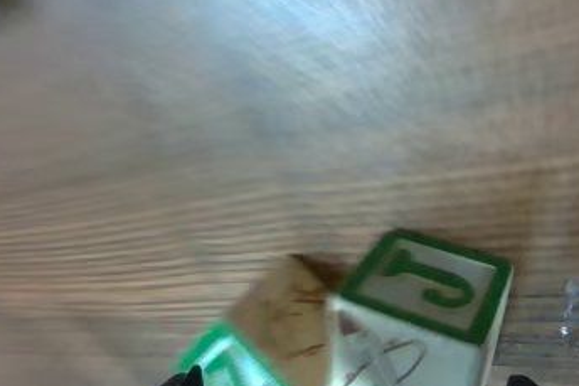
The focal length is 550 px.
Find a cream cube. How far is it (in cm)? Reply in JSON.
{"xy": [418, 304], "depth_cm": 10.7}
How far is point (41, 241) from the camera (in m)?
0.20
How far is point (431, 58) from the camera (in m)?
0.11
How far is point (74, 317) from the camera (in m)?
0.21
